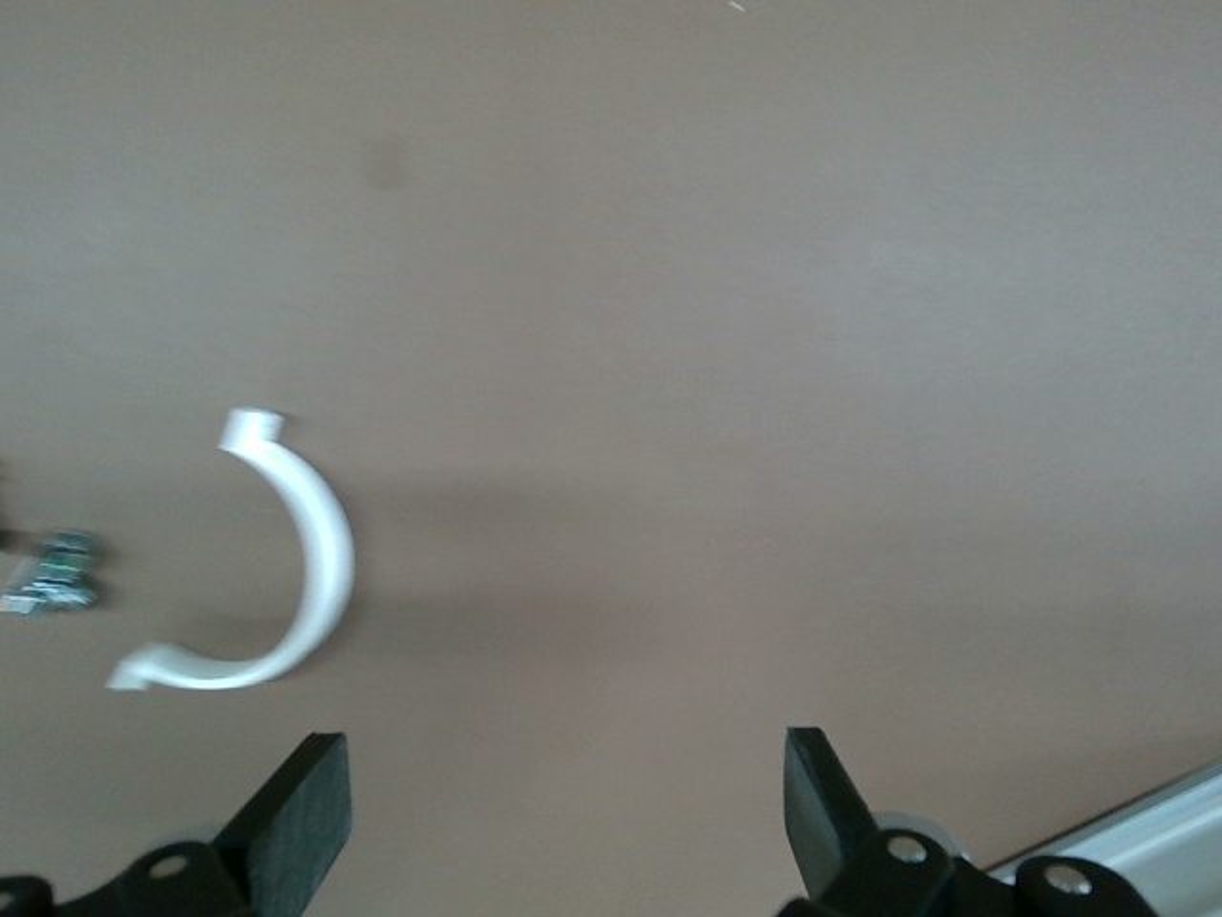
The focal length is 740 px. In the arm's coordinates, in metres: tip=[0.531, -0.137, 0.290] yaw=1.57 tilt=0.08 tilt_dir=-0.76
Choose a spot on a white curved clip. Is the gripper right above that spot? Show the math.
White curved clip: pixel (159, 663)
Spot straight below the gripper: (624, 502)
Gap right in the image ≈ -0.291 m
Gap up in the image ≈ -0.096 m
Image right, in the arm's axes = (cos(yaw), sin(yaw)) = (cos(1.57), sin(1.57)) = (0.001, 1.000)
Image up, in the arm's axes = (-sin(yaw), cos(yaw)) = (-1.000, 0.001)
Move = gap right * image right + gap up * image up = -0.291 * (0.001, 1.000) + (-0.096) * (-1.000, 0.001) = (0.096, -0.291) m
Target = tip + move = (0.531, -0.137) + (0.096, -0.291) = (0.627, -0.428) m
Distance to move = sqrt(0.096^2 + (-0.291)^2) = 0.306 m
Lined up (within 0.02 m)? 0.306 >= 0.02, so no
